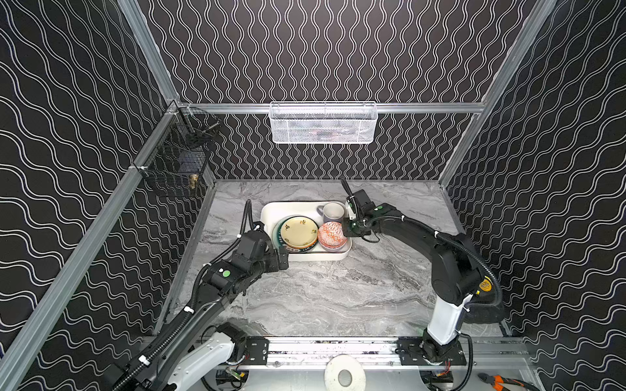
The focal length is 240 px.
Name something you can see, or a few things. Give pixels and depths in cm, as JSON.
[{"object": "black wire basket", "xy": [174, 166], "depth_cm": 95.6}, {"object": "white tape roll", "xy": [335, 364], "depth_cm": 73.4}, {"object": "orange handled pliers", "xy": [498, 381], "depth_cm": 70.2}]
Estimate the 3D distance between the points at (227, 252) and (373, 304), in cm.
54.7
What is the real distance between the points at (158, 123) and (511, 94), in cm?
123.0
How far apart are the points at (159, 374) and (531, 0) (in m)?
1.290
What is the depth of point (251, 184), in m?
1.215
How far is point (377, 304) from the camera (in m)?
0.857
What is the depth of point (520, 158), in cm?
78.6
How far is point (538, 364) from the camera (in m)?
0.729
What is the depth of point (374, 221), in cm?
66.4
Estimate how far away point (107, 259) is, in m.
0.638
